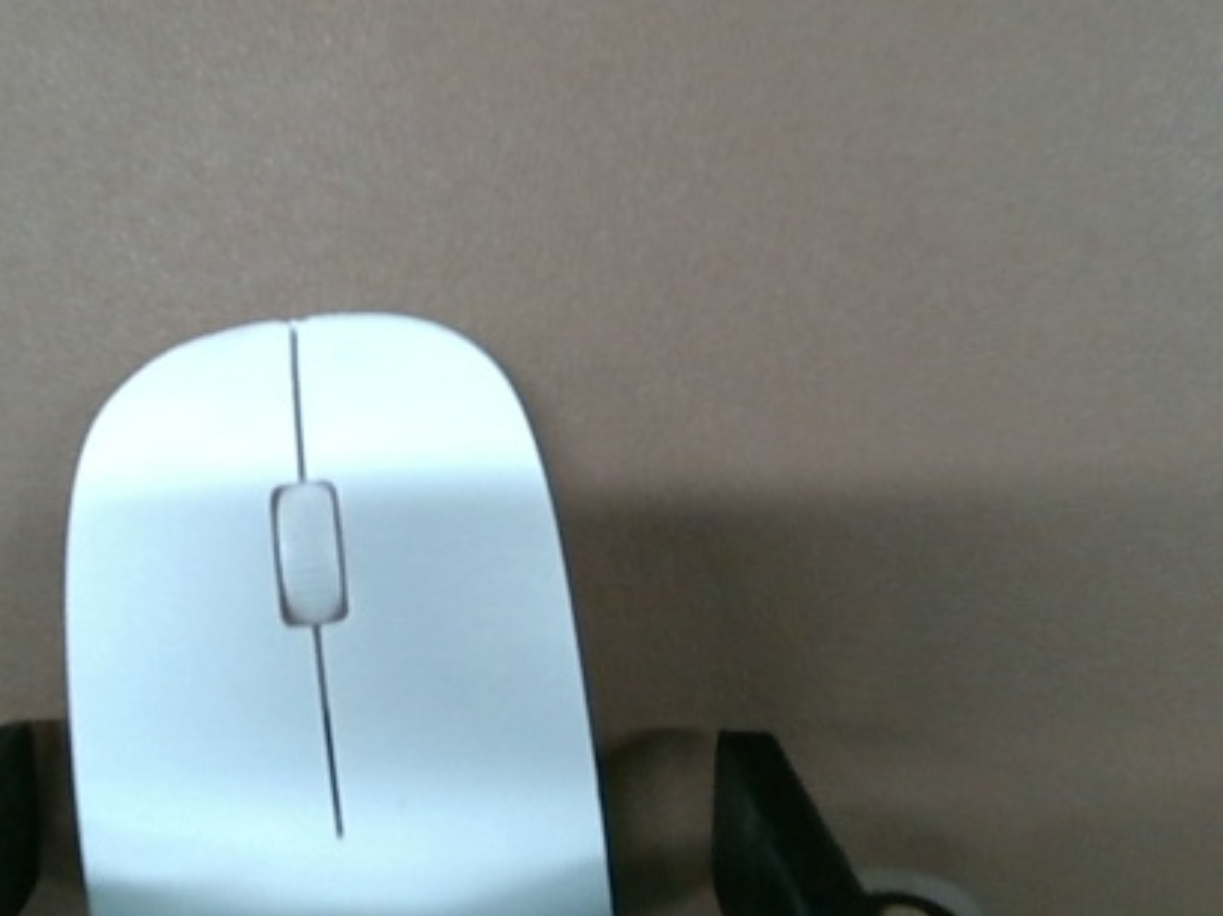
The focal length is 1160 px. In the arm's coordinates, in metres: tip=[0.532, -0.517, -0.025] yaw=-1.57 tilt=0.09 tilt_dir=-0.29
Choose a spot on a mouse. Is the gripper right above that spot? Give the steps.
Mouse: pixel (337, 777)
Spot straight below the gripper: (377, 758)
Error right in the picture ≈ -0.003 m
Error up in the picture ≈ 0.012 m
Picture right, in the arm's axes = (cos(yaw), sin(yaw)) = (cos(-1.57), sin(-1.57)) = (0.001, -1.000)
Picture up, in the arm's axes = (-sin(yaw), cos(yaw)) = (1.000, 0.001)
Move = error right * picture right + error up * picture up = -0.003 * (0.001, -1.000) + 0.012 * (1.000, 0.001) = (0.012, 0.003) m
Target = tip + move = (0.532, -0.517) + (0.012, 0.003) = (0.544, -0.514) m
Length of the move = sqrt(0.012^2 + 0.003^2) = 0.012 m
Lined up (within 0.02 m)? 0.012 < 0.02, so yes
